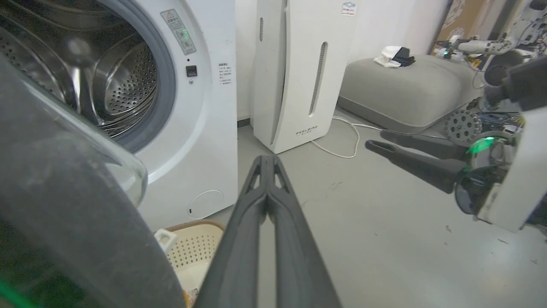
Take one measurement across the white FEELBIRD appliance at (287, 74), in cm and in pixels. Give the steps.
Physical size ~ 40.2 cm
Edges: (254, 73), (342, 78)
Size in the image = sqrt((342 - 254)**2 + (78 - 73)**2) = 88 px
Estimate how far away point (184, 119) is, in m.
0.482
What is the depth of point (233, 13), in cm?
40.9
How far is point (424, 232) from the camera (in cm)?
70.5
